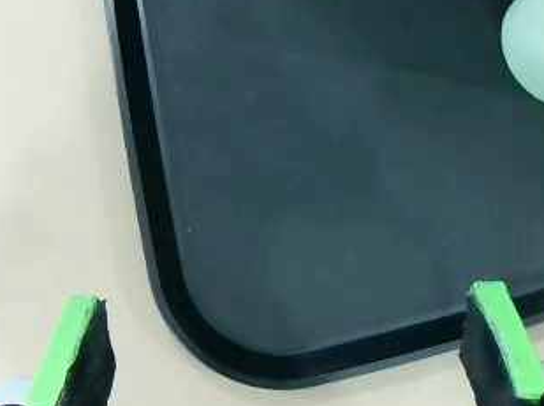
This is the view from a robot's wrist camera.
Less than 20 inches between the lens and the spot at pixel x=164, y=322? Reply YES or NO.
YES
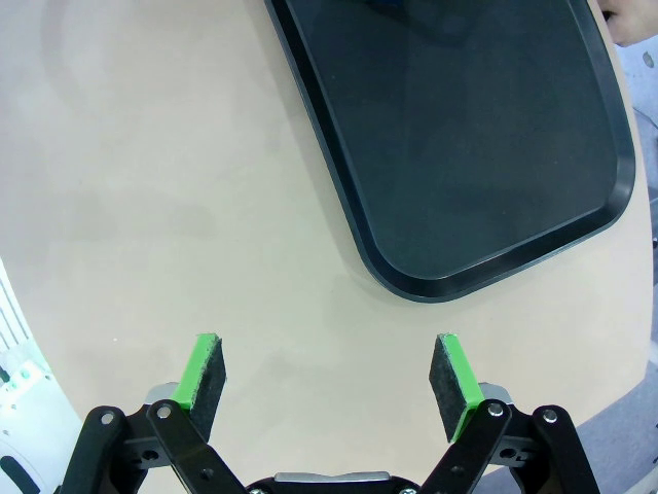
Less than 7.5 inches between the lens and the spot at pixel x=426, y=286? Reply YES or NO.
NO
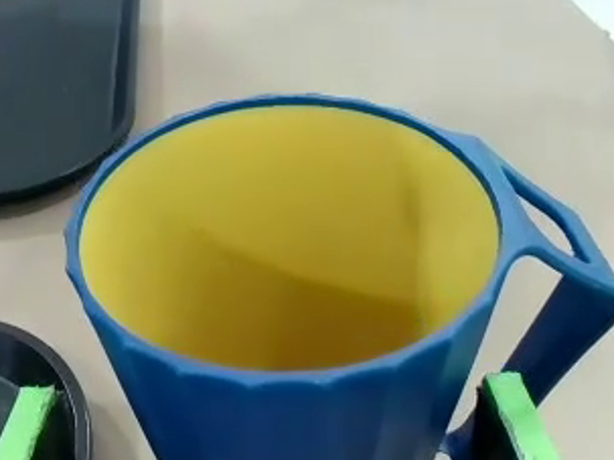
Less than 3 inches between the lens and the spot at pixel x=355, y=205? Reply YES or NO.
NO
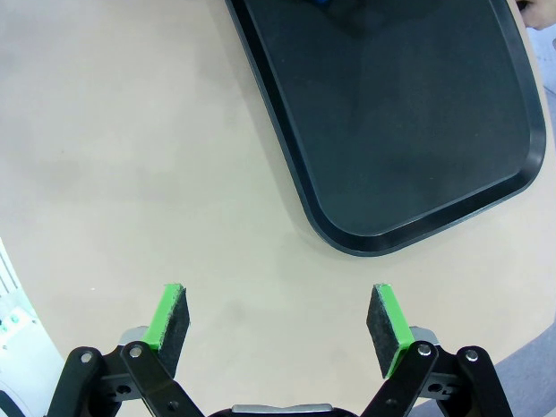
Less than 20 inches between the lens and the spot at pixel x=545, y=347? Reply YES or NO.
NO
